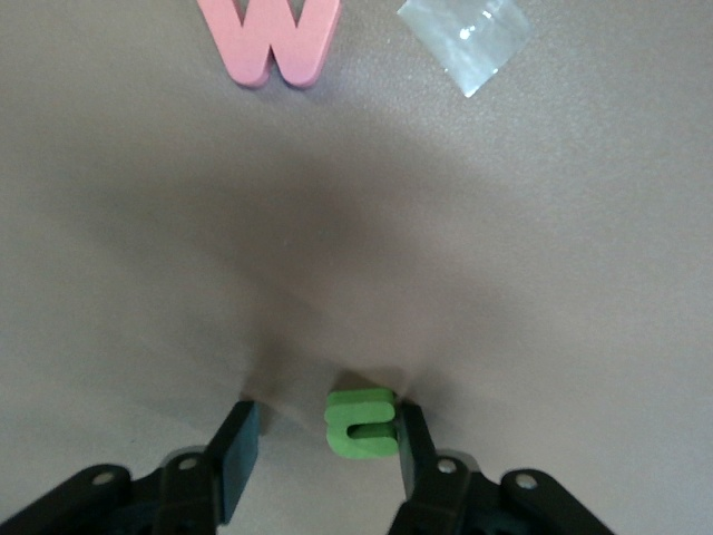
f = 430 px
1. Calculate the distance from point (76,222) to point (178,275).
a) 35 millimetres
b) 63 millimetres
a
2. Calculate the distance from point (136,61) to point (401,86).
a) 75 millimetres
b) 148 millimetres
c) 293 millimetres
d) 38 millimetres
a
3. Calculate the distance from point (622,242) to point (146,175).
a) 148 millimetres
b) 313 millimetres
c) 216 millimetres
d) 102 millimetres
a
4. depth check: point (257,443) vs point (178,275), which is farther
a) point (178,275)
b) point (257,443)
b
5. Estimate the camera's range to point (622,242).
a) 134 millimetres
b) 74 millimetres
a
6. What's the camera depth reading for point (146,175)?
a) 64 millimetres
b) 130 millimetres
b
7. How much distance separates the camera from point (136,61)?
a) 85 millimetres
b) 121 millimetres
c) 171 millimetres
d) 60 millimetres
b
